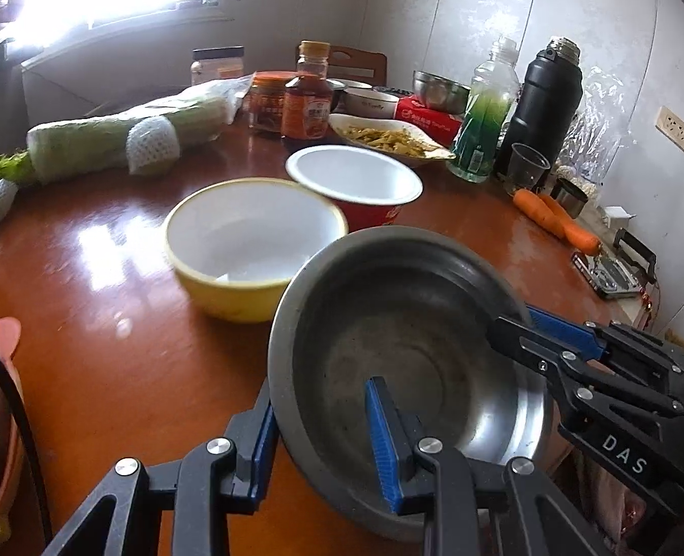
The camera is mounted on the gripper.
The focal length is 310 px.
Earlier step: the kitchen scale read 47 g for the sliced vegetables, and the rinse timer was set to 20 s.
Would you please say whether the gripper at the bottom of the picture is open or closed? The gripper is open, with a gap between its two fingers.
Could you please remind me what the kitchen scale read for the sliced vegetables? The kitchen scale read 47 g for the sliced vegetables.
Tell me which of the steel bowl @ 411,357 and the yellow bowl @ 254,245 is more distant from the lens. That's the yellow bowl.
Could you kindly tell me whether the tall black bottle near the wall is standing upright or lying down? Standing upright
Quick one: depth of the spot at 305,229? 8.4 in from the camera.
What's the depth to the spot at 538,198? I'd say 14.6 in.
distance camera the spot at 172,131 It's roughly 10.9 in from the lens.
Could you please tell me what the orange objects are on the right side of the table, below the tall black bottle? Carrots
